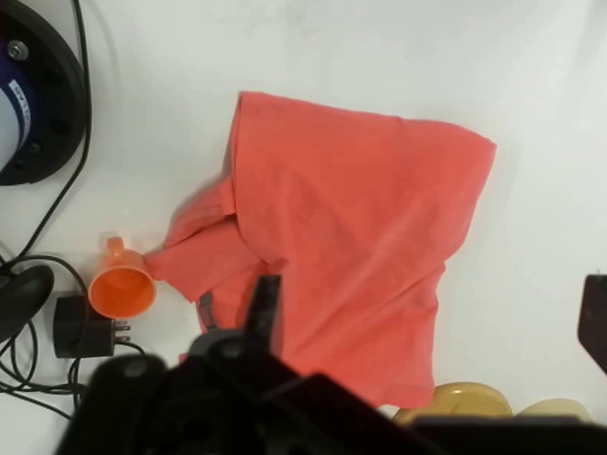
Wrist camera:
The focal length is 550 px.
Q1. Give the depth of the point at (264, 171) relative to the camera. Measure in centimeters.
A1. Measured from the camera, the point at (264, 171) is 48.0 centimeters away.

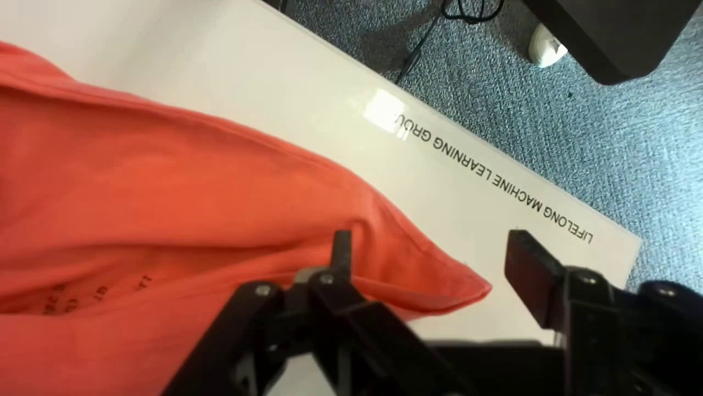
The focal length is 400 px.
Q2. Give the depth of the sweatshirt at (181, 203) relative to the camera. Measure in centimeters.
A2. Measured from the camera, the sweatshirt at (181, 203) is 19.0 centimeters away.

